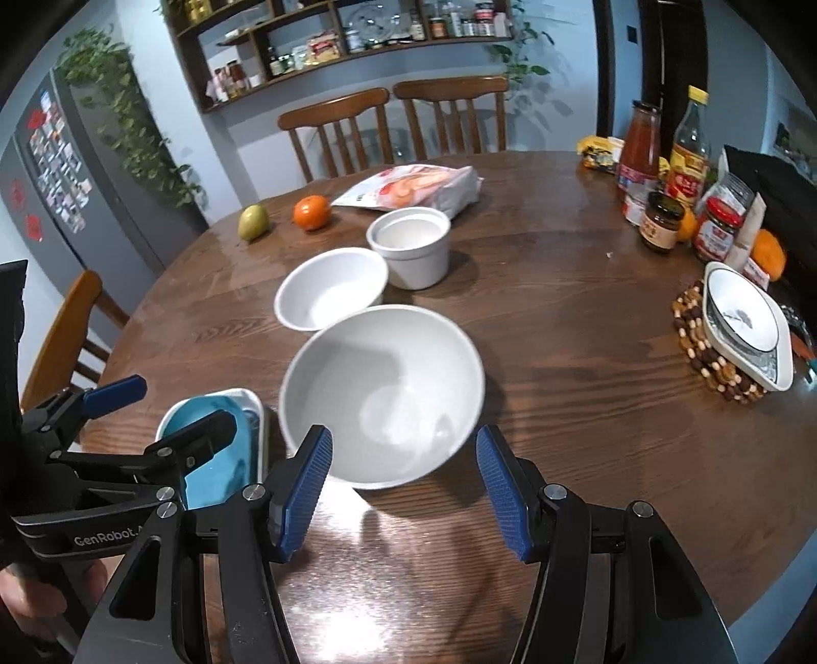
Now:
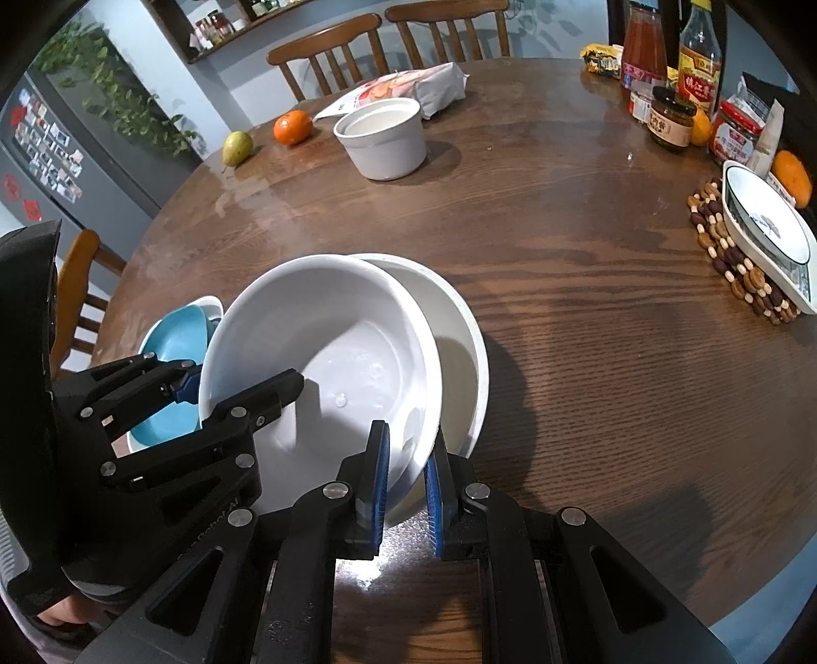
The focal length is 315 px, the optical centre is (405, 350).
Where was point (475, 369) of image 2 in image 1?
hidden
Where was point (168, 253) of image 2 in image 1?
[180, 321]
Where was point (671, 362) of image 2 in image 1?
[654, 456]
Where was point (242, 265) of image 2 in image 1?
[269, 356]
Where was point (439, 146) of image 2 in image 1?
[458, 257]
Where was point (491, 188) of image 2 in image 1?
[507, 306]
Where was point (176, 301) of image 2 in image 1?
[194, 377]
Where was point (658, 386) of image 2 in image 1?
[643, 476]
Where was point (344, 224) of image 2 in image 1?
hidden
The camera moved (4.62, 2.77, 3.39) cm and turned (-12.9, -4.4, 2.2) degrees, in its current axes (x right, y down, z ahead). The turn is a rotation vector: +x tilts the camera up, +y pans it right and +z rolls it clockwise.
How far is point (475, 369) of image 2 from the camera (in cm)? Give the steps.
In image 1: hidden, so can't triangulate
Depth by eye ≈ 14.3 cm
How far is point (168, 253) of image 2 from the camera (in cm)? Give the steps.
In image 1: (180, 321)
Lens distortion: too large to triangulate
Depth by eye ≈ 37.6 cm
